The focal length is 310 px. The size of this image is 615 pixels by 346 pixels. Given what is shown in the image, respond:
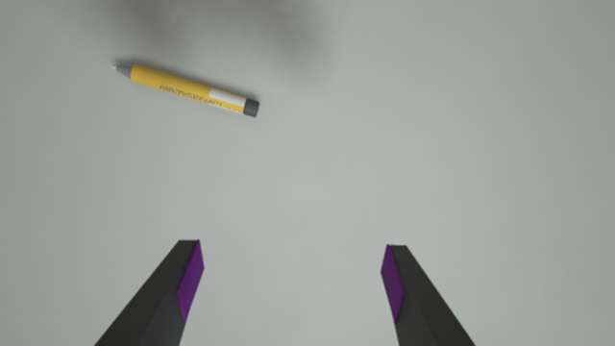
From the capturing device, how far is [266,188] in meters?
0.248

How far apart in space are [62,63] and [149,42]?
0.058 meters

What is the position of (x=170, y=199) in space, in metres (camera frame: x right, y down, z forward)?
(-0.110, 0.021, 0.249)

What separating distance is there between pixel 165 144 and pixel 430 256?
25.0 centimetres

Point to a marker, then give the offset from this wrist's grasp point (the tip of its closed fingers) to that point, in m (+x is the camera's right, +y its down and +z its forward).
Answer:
(189, 89), offset (-0.069, -0.087, 0.069)

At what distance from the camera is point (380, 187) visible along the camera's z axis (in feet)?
0.829

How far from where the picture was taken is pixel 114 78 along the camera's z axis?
20.1cm

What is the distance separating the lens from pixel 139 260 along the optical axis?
0.280 m

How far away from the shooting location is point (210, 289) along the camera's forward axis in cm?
30.3

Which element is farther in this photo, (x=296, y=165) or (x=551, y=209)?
(x=551, y=209)

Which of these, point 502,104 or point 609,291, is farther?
point 609,291

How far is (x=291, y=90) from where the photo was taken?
211 mm

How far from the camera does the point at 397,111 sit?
22.1 centimetres

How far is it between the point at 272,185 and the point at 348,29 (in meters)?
0.126

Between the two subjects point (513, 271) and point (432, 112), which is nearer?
point (432, 112)

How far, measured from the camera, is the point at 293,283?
30.3 cm

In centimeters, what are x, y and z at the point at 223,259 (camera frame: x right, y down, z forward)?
(-7.7, 7.9, 28.3)

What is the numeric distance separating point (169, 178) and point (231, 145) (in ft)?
0.187
